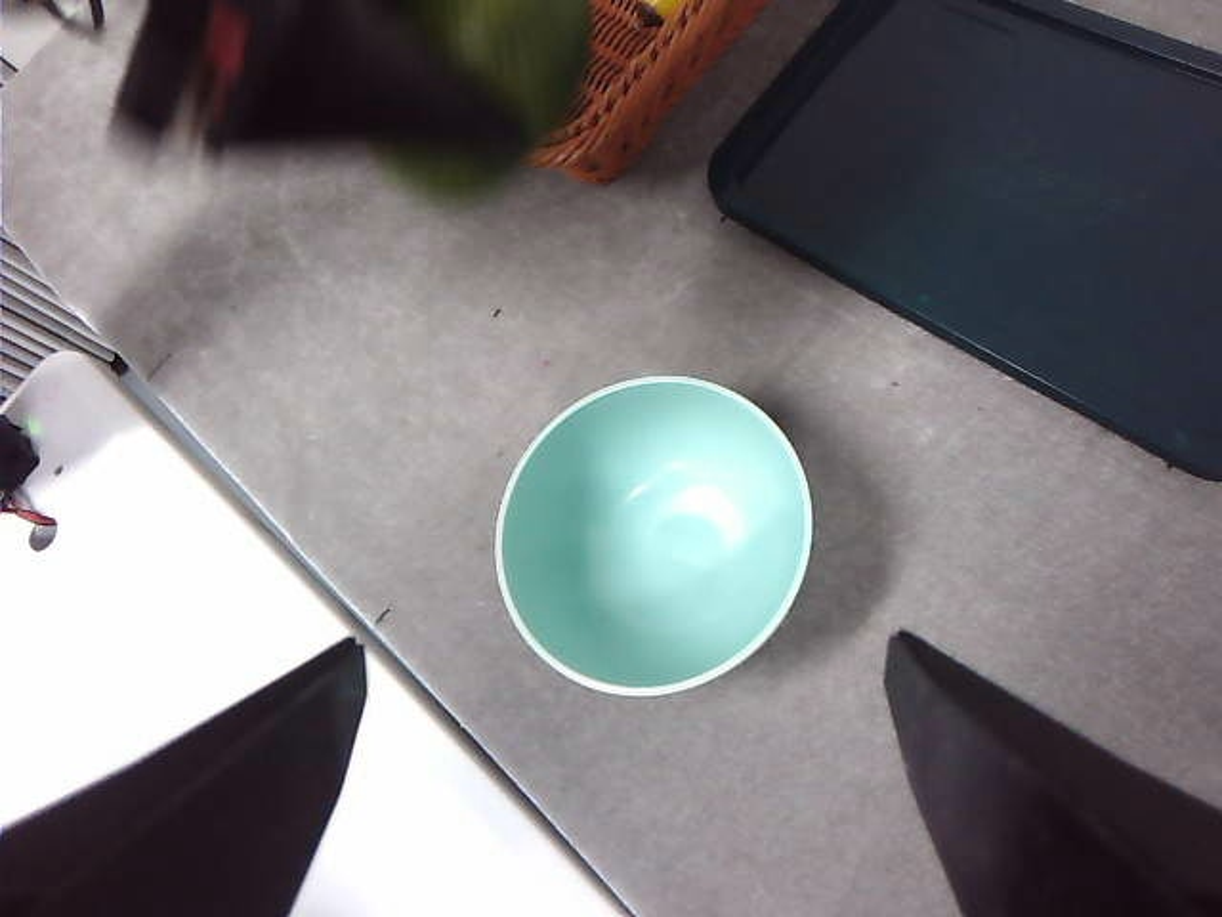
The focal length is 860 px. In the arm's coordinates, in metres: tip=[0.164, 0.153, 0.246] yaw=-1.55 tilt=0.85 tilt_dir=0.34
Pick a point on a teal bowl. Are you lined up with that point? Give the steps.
Teal bowl: pixel (655, 526)
Going straight down, the gripper lands at: (831, 777)
Gap right in the image ~ -0.063 m
Gap up in the image ~ 0.100 m
Image right, in the arm's axes = (cos(yaw), sin(yaw)) = (cos(-1.55), sin(-1.55)) = (0.021, -1.000)
Image up, in the arm's axes = (-sin(yaw), cos(yaw)) = (1.000, 0.021)
Move = gap right * image right + gap up * image up = -0.063 * (0.021, -1.000) + 0.100 * (1.000, 0.021) = (0.099, 0.065) m
Goal = tip + move = (0.164, 0.153) + (0.099, 0.065) = (0.263, 0.218) m
Length of the move = sqrt(0.099**2 + 0.065**2) = 0.118 m
Lined up (within 0.02 m)? 0.118 >= 0.02, so no
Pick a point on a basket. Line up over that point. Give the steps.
Basket: pixel (642, 67)
Going straight down, the gripper lands at: (831, 777)
Gap right in the image ~ -0.046 m
Gap up in the image ~ 0.286 m
Image right, in the arm's axes = (cos(yaw), sin(yaw)) = (cos(-1.55), sin(-1.55)) = (0.021, -1.000)
Image up, in the arm's axes = (-sin(yaw), cos(yaw)) = (1.000, 0.021)
Move = gap right * image right + gap up * image up = -0.046 * (0.021, -1.000) + 0.286 * (1.000, 0.021) = (0.285, 0.052) m
Goal = tip + move = (0.164, 0.153) + (0.285, 0.052) = (0.449, 0.205) m
Length of the move = sqrt(0.285**2 + 0.052**2) = 0.290 m
Already lined up (within 0.02 m)? 0.290 >= 0.02, so no
